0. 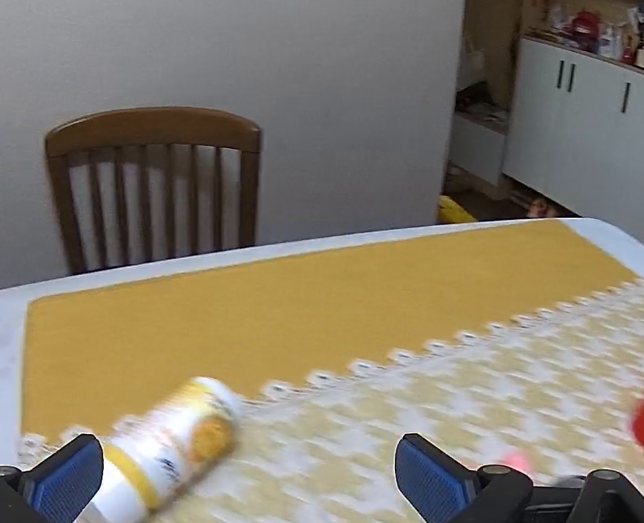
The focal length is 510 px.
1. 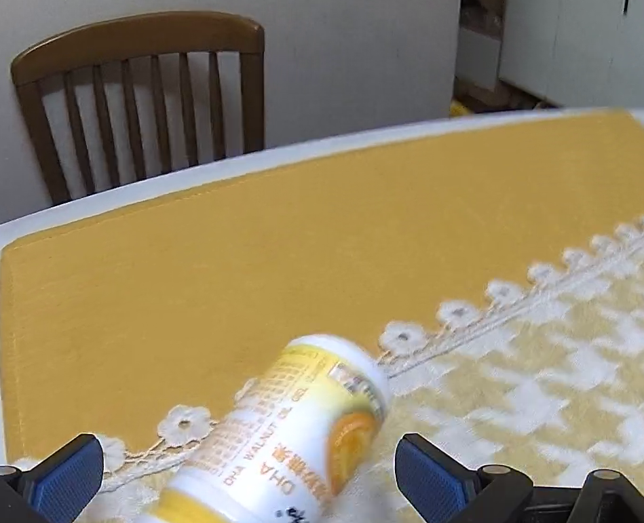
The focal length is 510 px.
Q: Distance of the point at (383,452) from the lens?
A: Roughly 18.4 cm.
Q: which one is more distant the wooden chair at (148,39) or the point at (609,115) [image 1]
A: The wooden chair at (148,39).
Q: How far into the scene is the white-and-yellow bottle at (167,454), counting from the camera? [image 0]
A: Roughly 24.2 cm.
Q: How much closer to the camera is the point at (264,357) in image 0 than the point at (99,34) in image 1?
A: 38.4 cm.
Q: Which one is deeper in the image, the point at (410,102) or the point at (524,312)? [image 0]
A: The point at (410,102).
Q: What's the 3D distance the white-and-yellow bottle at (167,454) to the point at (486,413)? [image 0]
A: Roughly 22.6 cm.
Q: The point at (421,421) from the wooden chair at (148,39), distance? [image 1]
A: Roughly 82.0 cm.
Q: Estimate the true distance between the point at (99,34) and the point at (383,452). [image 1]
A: Roughly 84.6 cm.
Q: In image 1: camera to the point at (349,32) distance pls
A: Roughly 109.8 cm.
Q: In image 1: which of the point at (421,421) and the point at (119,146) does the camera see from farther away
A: The point at (119,146).
